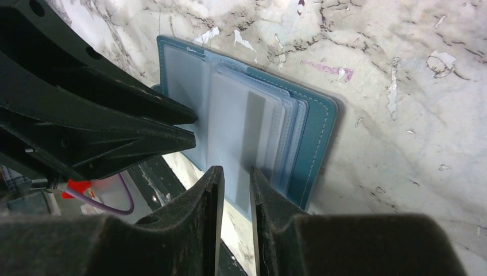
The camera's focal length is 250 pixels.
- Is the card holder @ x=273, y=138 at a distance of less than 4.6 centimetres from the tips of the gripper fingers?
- Yes.
